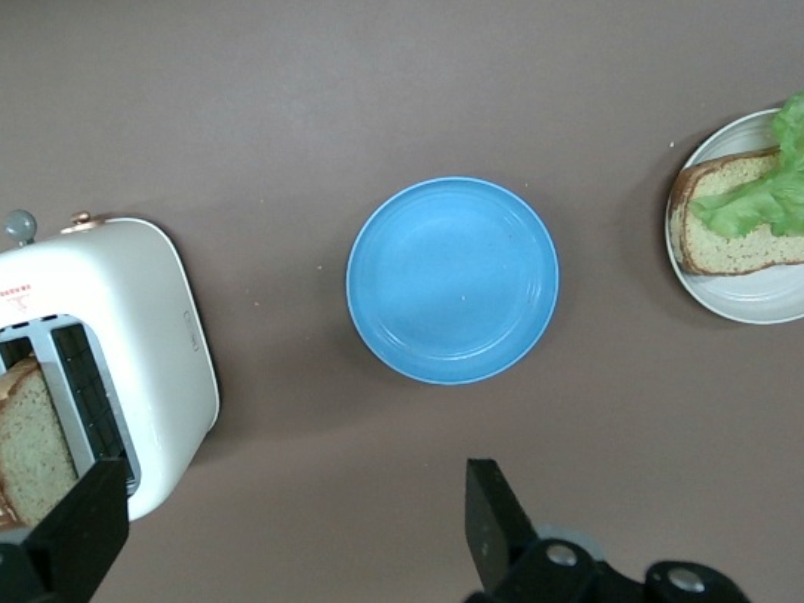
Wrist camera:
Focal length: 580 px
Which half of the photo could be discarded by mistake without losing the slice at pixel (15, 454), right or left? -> right
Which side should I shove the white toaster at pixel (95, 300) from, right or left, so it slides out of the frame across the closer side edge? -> right
